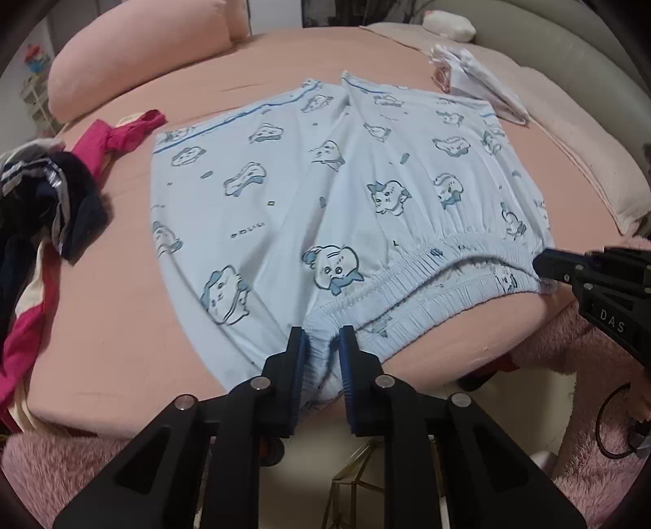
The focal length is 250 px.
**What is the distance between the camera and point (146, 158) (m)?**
Point (146, 158) sits about 0.219 metres away.

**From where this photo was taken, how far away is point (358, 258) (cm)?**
It's roughly 13.7 centimetres from the lens.

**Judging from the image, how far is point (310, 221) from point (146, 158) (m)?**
Around 0.233 metres.

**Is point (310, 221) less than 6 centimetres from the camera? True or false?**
False.

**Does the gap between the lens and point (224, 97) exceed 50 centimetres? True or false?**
False.

